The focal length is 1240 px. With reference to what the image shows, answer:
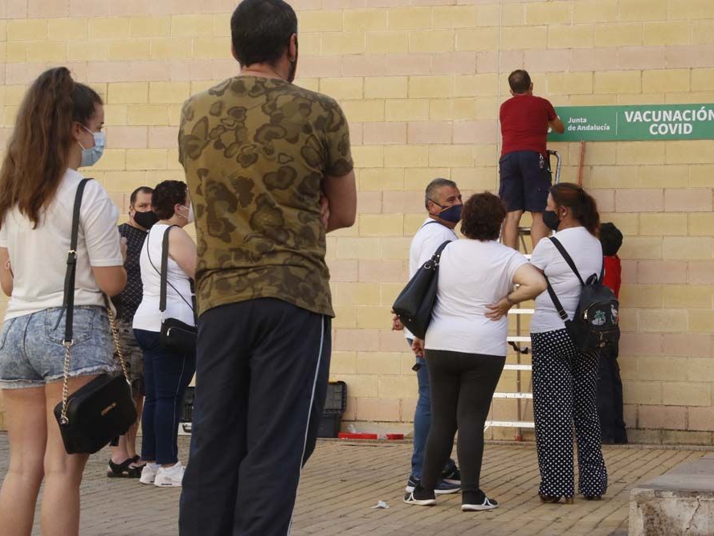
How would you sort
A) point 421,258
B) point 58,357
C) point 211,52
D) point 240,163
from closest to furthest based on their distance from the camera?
point 240,163 < point 58,357 < point 421,258 < point 211,52

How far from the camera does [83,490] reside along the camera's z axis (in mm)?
8282

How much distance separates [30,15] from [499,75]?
514 cm

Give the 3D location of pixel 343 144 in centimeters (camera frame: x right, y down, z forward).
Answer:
(-4, -40, 401)

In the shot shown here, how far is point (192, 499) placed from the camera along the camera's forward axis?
395 centimetres

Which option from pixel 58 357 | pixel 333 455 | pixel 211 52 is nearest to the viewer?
pixel 58 357

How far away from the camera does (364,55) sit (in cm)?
1255

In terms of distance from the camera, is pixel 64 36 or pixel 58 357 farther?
pixel 64 36

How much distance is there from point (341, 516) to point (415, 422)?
1.20 m

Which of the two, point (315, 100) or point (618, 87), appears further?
point (618, 87)

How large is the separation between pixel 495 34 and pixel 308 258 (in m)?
8.72

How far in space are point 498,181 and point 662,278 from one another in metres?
1.83

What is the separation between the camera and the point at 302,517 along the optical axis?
723 cm

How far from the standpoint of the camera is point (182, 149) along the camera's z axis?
4.06 metres

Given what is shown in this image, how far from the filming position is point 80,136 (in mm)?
4873

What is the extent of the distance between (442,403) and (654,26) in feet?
19.4

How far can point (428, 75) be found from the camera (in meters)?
12.4

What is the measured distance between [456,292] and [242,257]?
3668 millimetres

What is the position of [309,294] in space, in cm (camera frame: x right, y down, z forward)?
(-15, 8, 393)

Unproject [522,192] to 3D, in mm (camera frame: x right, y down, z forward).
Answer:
(1546, -705, 11588)

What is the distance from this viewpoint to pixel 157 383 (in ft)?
27.5

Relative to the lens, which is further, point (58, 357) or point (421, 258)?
point (421, 258)

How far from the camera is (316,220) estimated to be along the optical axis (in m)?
4.01
